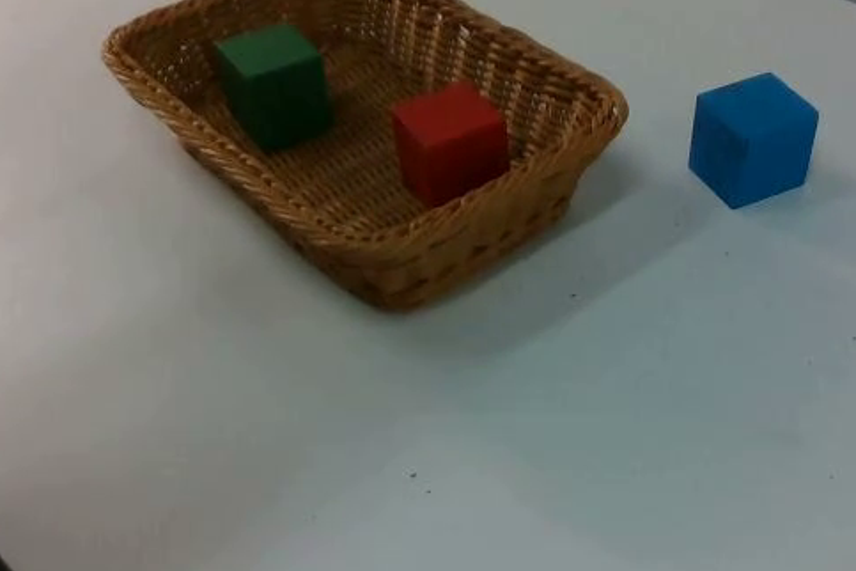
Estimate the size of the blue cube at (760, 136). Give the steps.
Physical size ≈ 7.5 cm
Edge pixels: (689, 160), (817, 118)
Size in the image = √((817 − 689)² + (160 − 118)²) = 135 px
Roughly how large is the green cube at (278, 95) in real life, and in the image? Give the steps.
Physical size ≈ 6.9 cm
Edge pixels: (260, 30), (292, 145)
Size in the image = √((292 − 260)² + (145 − 30)²) = 119 px
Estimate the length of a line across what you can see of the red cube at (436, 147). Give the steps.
Physical size ≈ 6.3 cm
Edge pixels: (400, 160), (503, 125)
Size in the image = √((503 − 400)² + (160 − 125)²) = 109 px
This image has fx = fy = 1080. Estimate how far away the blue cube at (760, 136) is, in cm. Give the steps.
Depth = focal length × physical size ÷ size in the image = 1080 × 7.5 ÷ 135 = 60.0 cm
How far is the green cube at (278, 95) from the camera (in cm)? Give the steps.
Depth = focal length × physical size ÷ size in the image = 1080 × 6.9 ÷ 119 = 62.6 cm
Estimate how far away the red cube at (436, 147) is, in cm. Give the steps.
Depth = focal length × physical size ÷ size in the image = 1080 × 6.3 ÷ 109 = 62.4 cm
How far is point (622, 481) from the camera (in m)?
0.497
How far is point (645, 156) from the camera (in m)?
0.661
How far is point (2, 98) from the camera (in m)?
0.735
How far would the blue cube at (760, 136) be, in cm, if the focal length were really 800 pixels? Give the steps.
Depth = focal length × physical size ÷ size in the image = 800 × 7.5 ÷ 135 = 44.4 cm
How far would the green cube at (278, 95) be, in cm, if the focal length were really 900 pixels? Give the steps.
Depth = focal length × physical size ÷ size in the image = 900 × 6.9 ÷ 119 = 52.2 cm
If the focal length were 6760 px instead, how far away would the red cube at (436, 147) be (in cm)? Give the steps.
Depth = focal length × physical size ÷ size in the image = 6760 × 6.3 ÷ 109 = 390.7 cm
